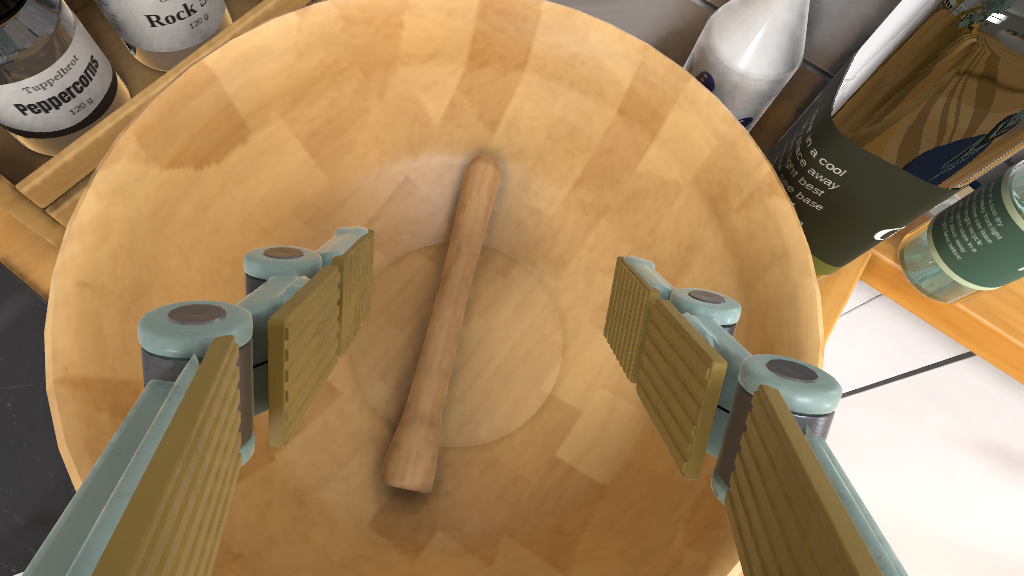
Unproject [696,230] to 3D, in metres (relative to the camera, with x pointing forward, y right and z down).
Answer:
(0.341, 0.108, -0.034)

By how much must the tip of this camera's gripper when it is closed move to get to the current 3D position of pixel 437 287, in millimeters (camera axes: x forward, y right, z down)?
(179, -42, -6)

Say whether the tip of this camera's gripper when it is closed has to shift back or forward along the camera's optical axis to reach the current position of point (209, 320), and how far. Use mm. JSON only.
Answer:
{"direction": "back", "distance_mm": 82}

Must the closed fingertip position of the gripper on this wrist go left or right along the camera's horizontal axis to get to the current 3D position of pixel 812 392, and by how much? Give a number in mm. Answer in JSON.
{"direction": "right", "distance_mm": 69}

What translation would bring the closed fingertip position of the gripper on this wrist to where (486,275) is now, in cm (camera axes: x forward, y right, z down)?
(18.5, -1.1, -1.4)

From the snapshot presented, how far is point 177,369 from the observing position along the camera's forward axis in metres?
0.113

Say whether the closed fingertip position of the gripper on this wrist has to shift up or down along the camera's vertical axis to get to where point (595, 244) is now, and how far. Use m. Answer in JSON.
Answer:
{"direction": "up", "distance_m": 0.034}

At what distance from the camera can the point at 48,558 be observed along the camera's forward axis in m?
0.071

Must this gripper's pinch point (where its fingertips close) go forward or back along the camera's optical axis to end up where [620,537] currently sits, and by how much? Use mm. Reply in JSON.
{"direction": "forward", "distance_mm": 80}

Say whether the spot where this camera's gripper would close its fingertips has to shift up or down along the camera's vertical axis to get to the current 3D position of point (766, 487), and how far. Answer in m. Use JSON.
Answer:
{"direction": "down", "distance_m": 0.032}

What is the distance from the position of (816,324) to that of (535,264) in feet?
0.582

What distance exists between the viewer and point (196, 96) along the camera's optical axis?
287mm

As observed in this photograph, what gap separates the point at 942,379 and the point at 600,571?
0.434 meters

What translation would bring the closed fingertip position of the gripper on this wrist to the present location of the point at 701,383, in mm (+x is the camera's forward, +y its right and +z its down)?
(-63, 51, 17)

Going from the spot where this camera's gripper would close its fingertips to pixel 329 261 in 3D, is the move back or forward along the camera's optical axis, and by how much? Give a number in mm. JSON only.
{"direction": "back", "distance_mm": 25}

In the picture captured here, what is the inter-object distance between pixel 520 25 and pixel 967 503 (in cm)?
70.7

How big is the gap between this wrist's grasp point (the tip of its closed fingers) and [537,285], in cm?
18.8

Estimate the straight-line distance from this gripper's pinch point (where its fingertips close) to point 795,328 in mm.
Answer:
158

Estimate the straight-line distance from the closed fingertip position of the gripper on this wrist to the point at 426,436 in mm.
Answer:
134

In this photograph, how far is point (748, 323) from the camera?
1.013ft
